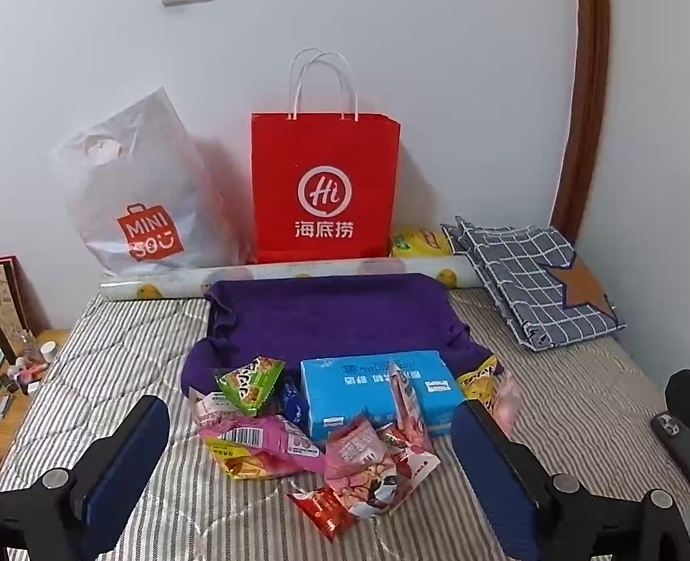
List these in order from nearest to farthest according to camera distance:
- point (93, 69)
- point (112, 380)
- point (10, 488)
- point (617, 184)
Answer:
point (10, 488) < point (112, 380) < point (93, 69) < point (617, 184)

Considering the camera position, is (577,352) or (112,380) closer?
(112,380)

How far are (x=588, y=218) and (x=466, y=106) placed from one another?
381 mm

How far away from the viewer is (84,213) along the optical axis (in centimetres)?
50.0

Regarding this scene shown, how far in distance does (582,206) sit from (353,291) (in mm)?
591

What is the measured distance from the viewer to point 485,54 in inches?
24.10

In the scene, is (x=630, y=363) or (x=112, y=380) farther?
(x=630, y=363)

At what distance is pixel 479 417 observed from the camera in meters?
0.10

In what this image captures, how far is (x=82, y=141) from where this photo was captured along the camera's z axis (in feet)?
1.39

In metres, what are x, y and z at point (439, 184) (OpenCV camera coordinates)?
(0.193, -0.194, 0.743)

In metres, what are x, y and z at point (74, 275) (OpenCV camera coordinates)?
(-0.587, -0.017, 0.685)

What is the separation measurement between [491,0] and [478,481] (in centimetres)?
79.4

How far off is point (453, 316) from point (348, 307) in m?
0.16

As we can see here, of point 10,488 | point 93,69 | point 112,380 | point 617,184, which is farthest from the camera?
point 617,184

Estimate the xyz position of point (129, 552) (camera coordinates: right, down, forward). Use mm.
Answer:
(-177, 229, 223)

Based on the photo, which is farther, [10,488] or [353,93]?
[353,93]

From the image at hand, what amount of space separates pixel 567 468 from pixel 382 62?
66.9 cm

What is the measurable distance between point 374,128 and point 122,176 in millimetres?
379

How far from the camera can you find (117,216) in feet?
1.68

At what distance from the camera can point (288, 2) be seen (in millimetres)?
515

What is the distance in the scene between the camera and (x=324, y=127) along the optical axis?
1.781 ft

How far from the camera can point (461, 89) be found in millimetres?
645

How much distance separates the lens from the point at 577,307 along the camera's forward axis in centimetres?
58.6
